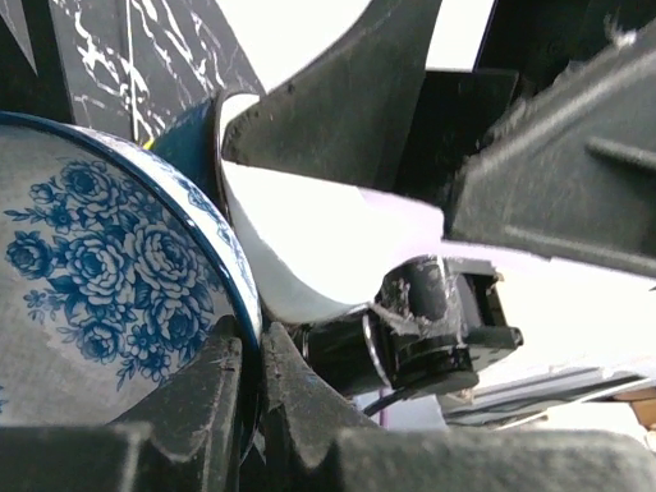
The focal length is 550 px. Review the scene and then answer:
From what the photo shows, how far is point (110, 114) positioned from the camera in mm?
334

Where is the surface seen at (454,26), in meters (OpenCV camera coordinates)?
(0.125, -0.221, 0.582)

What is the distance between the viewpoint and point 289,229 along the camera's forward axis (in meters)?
0.23

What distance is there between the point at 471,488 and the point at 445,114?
7.46 inches

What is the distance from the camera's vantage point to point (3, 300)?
0.15 m

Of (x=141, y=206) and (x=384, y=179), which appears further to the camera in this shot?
(x=384, y=179)

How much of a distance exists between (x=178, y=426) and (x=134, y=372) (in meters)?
0.10

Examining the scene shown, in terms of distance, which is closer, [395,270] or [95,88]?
[95,88]

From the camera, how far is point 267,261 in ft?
0.72

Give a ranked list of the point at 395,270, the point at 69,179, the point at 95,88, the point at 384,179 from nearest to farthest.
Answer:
1. the point at 69,179
2. the point at 384,179
3. the point at 95,88
4. the point at 395,270

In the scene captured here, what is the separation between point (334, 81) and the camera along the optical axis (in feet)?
0.61

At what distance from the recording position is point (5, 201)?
0.14m

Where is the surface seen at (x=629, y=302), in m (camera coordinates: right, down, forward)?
(0.222, 0.042, 0.436)

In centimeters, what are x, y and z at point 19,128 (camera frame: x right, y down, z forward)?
(-7.2, -2.8, 12.3)

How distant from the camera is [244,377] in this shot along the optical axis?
0.387 feet

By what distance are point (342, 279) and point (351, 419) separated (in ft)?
0.56

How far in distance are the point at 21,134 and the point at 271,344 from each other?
7.9cm

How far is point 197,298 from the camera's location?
0.482ft

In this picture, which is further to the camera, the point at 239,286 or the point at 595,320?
the point at 595,320

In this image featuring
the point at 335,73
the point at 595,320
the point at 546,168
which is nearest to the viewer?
the point at 546,168

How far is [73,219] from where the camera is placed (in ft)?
0.47

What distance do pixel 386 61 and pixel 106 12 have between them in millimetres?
264

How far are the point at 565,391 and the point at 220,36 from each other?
559 mm
